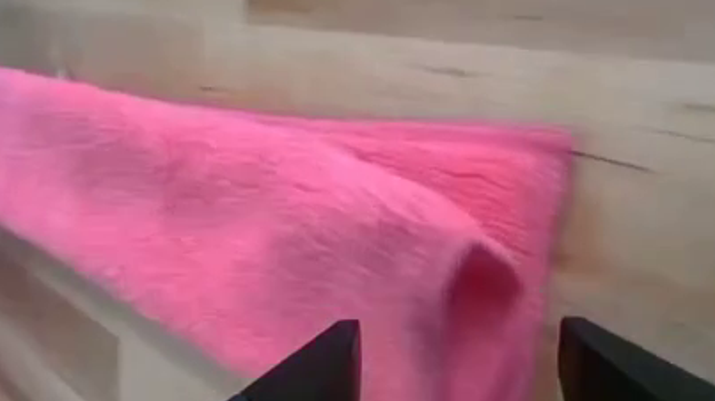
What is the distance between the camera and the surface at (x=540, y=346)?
12.6 cm
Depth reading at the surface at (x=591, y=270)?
11.9 cm
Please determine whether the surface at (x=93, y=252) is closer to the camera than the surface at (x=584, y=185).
no
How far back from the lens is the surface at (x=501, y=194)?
12.9 cm
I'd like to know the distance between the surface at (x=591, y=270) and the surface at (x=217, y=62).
14.5 cm
